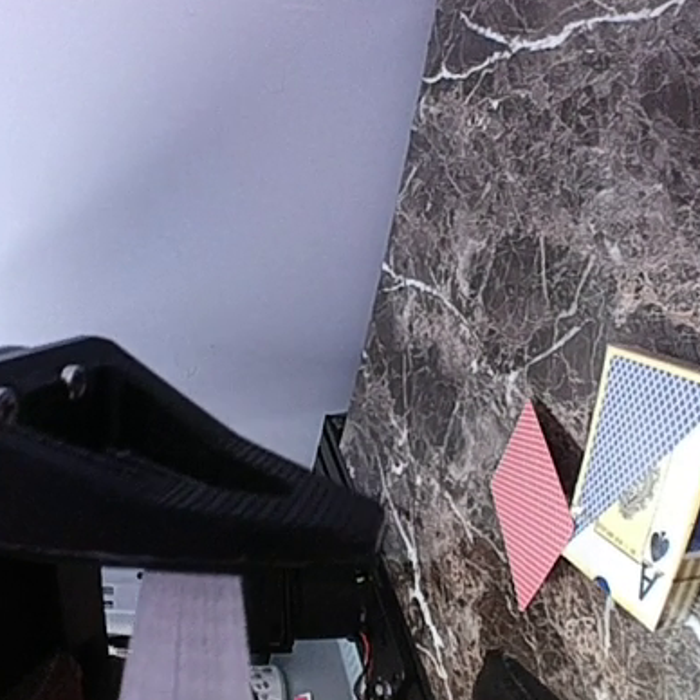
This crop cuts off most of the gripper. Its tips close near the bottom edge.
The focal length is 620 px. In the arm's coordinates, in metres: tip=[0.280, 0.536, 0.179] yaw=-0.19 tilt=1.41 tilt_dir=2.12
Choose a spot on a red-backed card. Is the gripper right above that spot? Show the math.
Red-backed card: pixel (533, 507)
Going straight down, the gripper lands at: (279, 695)
Error right in the picture ≈ -0.138 m, ignoring height (the point only appears right of the landing spot because of the viewpoint)
Error up in the picture ≈ 0.057 m
Picture right, in the arm's axes = (cos(yaw), sin(yaw)) = (cos(-0.19), sin(-0.19)) = (0.982, -0.189)
Picture up, in the arm's axes = (-sin(yaw), cos(yaw)) = (0.189, 0.982)
Move = error right * picture right + error up * picture up = -0.138 * (0.982, -0.189) + 0.057 * (0.189, 0.982) = (-0.125, 0.082) m
New position = tip + move = (0.280, 0.536) + (-0.125, 0.082) = (0.155, 0.618) m
Distance to move = sqrt((-0.125)^2 + 0.082^2) = 0.149 m
Lined up (within 0.02 m)? 0.149 >= 0.02, so no
